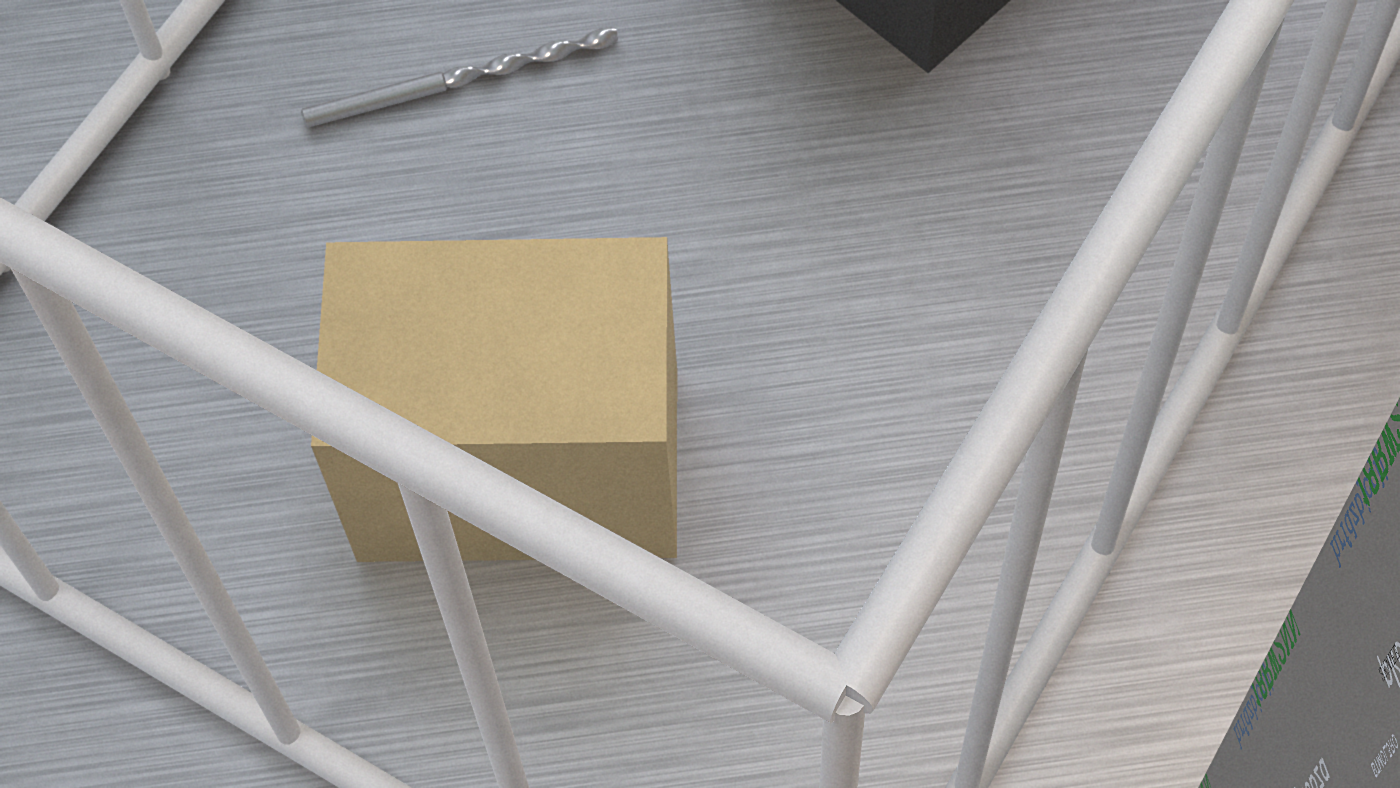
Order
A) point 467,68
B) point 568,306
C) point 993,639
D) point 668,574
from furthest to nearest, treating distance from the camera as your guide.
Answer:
1. point 467,68
2. point 568,306
3. point 993,639
4. point 668,574

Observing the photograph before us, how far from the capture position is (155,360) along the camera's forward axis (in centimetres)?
41.3

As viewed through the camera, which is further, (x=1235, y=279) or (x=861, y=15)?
(x=861, y=15)

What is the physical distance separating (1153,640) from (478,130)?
0.480 ft

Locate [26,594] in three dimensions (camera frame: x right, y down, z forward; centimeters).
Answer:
(-10.7, 3.2, 38.9)

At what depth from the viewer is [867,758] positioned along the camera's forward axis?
1.243ft

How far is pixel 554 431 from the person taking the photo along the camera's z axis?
1.169 ft

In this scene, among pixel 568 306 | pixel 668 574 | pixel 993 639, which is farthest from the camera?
pixel 568 306

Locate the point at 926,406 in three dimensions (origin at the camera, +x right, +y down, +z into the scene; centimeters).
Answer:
(3.7, 0.2, 40.5)

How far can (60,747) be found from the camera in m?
0.383

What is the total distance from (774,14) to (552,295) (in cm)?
9.8

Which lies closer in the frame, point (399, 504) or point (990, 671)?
point (990, 671)

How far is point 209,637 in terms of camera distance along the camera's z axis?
0.391m

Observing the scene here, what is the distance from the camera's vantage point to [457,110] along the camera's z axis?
0.434 m

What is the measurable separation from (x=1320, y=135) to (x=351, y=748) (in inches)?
7.57

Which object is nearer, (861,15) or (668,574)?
(668,574)

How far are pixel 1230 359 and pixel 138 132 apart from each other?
7.59 inches

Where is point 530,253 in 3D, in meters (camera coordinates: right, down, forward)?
(-0.025, -0.021, 0.370)

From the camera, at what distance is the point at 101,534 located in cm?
39.9

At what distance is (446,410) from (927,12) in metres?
0.118

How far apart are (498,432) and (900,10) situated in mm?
119

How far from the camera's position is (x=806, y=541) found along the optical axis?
395mm

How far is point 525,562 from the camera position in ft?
1.296
